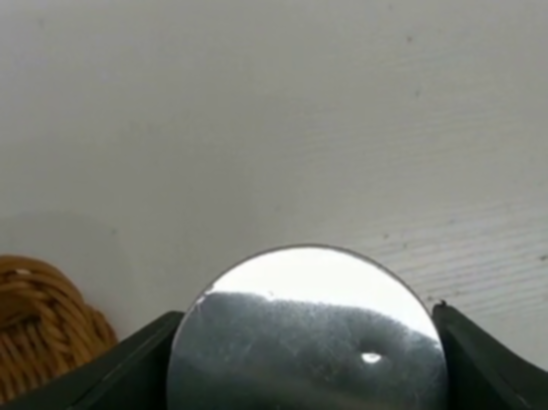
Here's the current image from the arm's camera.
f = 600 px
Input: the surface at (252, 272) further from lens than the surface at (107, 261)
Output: no
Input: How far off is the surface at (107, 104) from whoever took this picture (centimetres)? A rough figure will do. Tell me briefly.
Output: Estimated at 34 cm.
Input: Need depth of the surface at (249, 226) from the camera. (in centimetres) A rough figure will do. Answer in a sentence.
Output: I'd say 31 cm.
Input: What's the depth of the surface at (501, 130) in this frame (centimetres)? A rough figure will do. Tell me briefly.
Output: About 31 cm from the camera.
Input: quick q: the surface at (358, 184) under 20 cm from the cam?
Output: no
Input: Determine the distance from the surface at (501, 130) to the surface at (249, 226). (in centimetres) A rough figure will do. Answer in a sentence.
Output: The distance is about 14 cm.
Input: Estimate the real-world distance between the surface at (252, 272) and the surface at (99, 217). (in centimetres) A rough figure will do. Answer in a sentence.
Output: They're about 21 cm apart.
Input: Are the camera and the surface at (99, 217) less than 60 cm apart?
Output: yes
